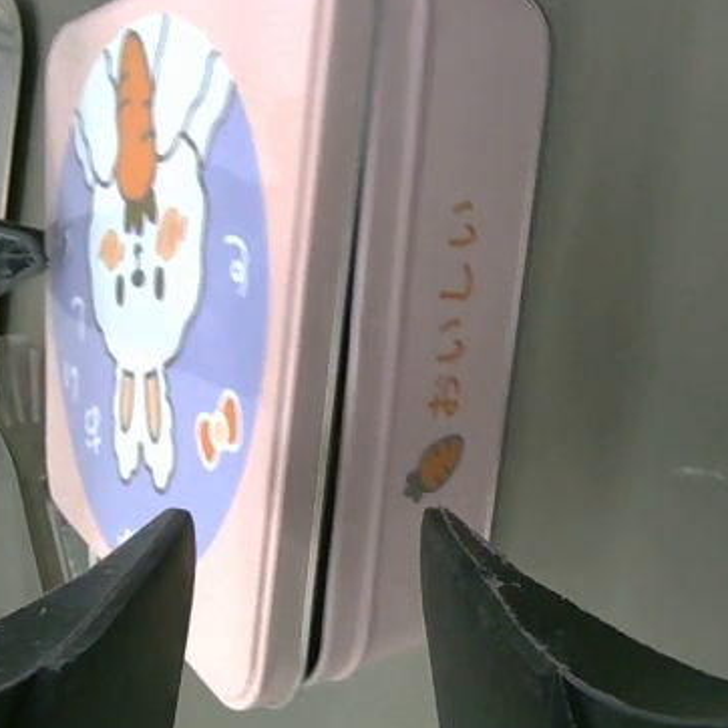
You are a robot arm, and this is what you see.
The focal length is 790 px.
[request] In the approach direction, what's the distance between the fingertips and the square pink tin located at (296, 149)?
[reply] 60 mm
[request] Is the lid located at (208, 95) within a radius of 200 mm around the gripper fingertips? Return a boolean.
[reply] true
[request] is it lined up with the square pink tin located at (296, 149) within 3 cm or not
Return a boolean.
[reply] false
